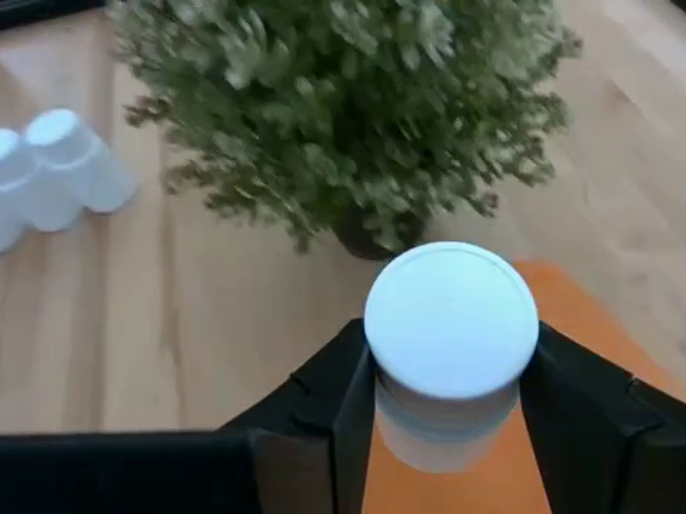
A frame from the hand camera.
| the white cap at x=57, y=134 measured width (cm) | 3.6 |
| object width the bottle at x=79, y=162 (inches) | 1.6 |
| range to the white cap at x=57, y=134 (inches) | 12.0 |
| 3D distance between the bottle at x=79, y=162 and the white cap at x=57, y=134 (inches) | 0.9 |
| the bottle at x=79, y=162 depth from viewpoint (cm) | 32.0 |
